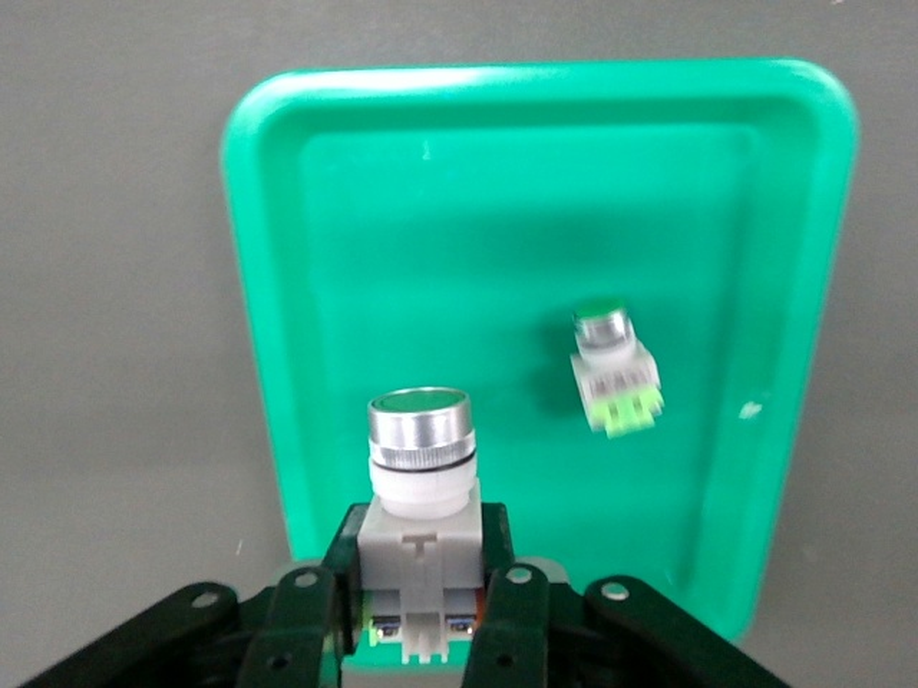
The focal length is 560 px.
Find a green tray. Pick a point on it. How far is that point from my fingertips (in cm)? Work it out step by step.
Where the fingertips would meet: at (428, 560), depth ~ 16.4 cm
Green tray: at (428, 214), depth ~ 26.8 cm
Forward = object depth - fingertip depth = 26.8 - 16.4 = 10.4 cm
Right of the fingertips ~ -0.7 cm
Down from the fingertips ~ -12.8 cm
Total distance = sqrt(forward**2 + right**2 + down**2) = sqrt(10.4**2 + (-0.7)**2 + (-12.8)**2) = 16.5 cm
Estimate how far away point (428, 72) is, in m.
0.23
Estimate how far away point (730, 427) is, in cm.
30.1
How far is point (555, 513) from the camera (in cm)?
33.2
